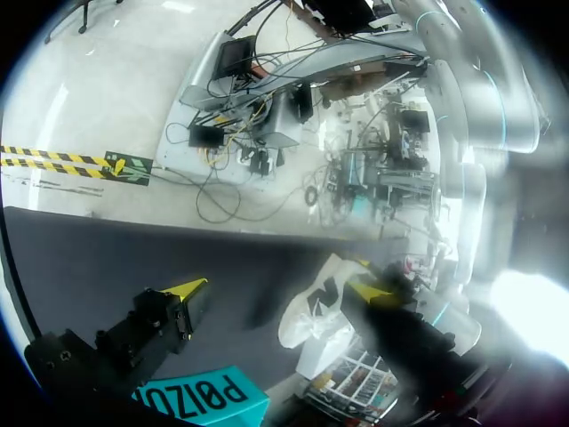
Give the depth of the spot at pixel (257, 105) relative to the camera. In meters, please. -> 0.985
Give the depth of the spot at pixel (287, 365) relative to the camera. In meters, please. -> 0.617
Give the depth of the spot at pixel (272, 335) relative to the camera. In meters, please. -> 0.515
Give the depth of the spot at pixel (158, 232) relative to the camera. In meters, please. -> 0.277
